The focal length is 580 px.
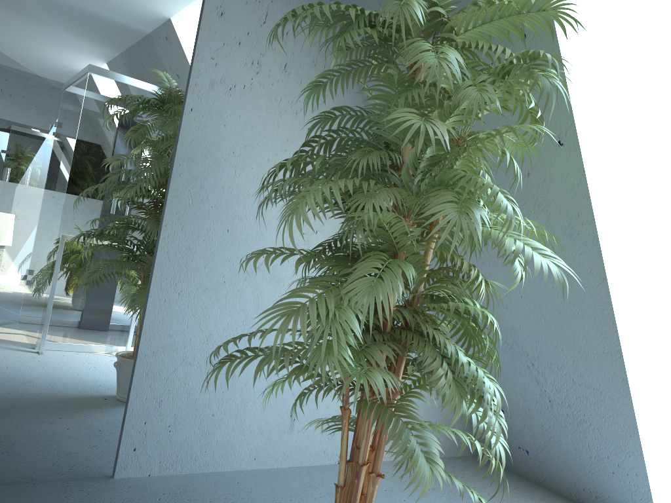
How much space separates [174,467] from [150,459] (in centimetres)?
12

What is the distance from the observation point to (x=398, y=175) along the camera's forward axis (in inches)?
66.8

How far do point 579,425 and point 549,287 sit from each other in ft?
2.52

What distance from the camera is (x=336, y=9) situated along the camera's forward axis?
5.14 ft

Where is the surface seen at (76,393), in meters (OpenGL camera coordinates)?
(-1.01, -0.55, -2.26)

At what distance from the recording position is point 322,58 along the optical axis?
2.73 meters

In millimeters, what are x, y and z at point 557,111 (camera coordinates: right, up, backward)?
(792, 500, -2068)

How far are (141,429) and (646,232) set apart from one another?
7.32ft

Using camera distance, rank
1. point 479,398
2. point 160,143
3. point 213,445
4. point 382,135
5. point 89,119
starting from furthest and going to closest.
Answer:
point 213,445
point 160,143
point 89,119
point 382,135
point 479,398

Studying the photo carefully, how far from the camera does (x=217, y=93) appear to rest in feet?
8.05

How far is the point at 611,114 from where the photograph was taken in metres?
2.16

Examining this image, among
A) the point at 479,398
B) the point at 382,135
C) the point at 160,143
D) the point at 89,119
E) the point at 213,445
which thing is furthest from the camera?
the point at 213,445

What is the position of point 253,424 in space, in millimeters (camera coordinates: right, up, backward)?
(-383, -807, -2704)

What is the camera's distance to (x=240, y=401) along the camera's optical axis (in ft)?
8.71

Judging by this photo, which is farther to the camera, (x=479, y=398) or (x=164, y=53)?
(x=164, y=53)

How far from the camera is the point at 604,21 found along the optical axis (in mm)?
2079

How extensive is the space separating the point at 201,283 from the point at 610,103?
1.77 m

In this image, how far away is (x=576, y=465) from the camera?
294 centimetres

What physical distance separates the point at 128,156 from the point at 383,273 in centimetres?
133

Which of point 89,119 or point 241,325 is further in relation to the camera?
point 241,325

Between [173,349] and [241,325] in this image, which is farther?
[241,325]

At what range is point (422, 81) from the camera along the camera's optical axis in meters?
1.65

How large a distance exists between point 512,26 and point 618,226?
1.01 m
